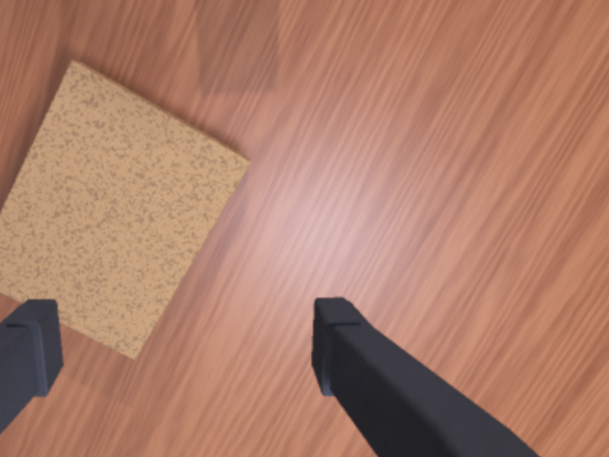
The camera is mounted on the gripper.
Depth ordering question: the spot at (520, 178) in front of the spot at (208, 78) relative to the camera? No.
Depth ordering question: the box located at (108, 210) in front of the spot at (375, 266) relative to the camera? Yes.
Depth ordering question: the spot at (224, 316) in front of the spot at (295, 8) relative to the camera? No.
What's the as-the-crow-flies distance from the box located at (108, 210) to the spot at (375, 266)? A rough figure will do. Approx. 8 inches.
Depth estimate for the spot at (573, 255), please. A rough figure will do. Approx. 16 inches.
